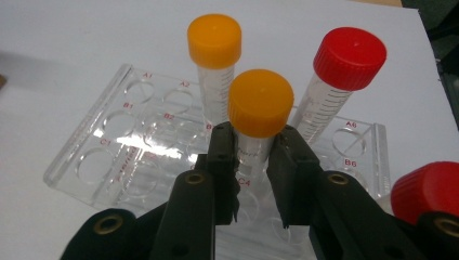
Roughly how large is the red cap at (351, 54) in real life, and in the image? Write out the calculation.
True size: about 2.1 cm
Edge pixels: (335, 87), (364, 30)
Size in the image = sqrt((364 - 335)^2 + (87 - 30)^2) = 64 px
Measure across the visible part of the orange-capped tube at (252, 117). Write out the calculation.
True size: about 1.5 cm
Edge pixels: (230, 117), (287, 117)
Size in the image = 287 - 230 = 57 px
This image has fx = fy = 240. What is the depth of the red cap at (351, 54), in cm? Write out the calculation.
Distance from the camera = focal length * true size / size in the image = 240 * 2.1 / 64 = 7.9 cm
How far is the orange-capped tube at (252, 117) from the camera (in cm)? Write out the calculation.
Distance from the camera = focal length * true size / size in the image = 240 * 1.5 / 57 = 6.3 cm
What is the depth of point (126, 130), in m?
0.123
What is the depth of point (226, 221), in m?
0.080
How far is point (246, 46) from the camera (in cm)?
26.0
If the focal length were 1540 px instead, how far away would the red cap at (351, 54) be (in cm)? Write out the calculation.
Distance from the camera = focal length * true size / size in the image = 1540 * 2.1 / 64 = 50.5 cm
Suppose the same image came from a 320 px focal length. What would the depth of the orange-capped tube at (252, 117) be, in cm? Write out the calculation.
Distance from the camera = focal length * true size / size in the image = 320 * 1.5 / 57 = 8.4 cm
